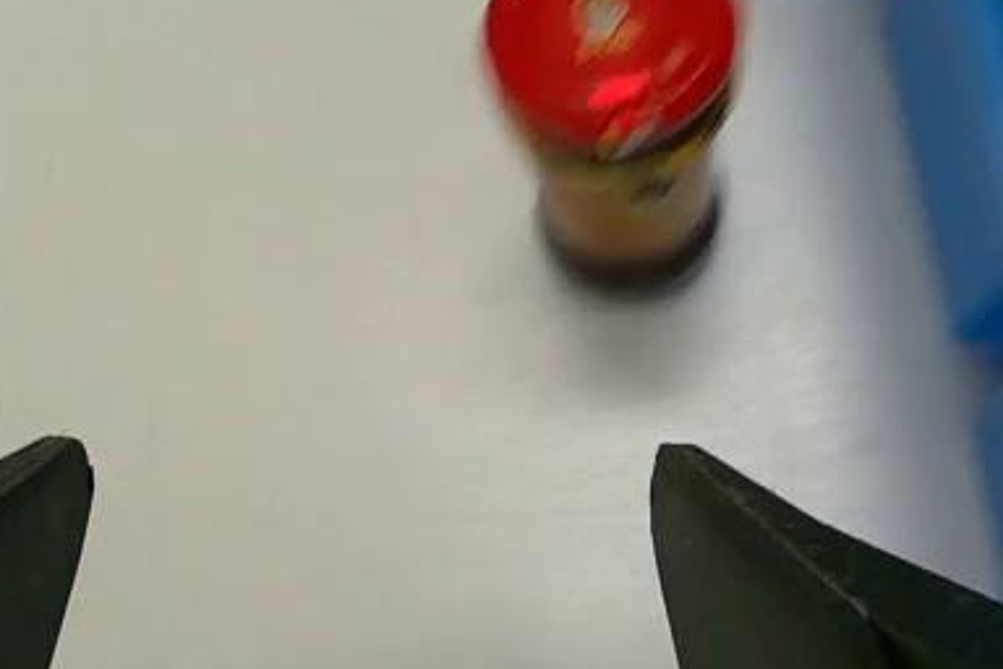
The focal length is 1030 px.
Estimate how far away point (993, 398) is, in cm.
31.0
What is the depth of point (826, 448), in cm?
34.7
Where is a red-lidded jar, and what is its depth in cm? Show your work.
Position in the image: (615, 19)
Endpoints: (502, 101), (730, 101)
Span in pixels = 730 - 502 = 228 px
True span ≈ 5.9 cm
Depth = focal length × true span / span in pixels = 1030 × 5.9 / 228 = 26.7 cm
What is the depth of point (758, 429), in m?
0.354
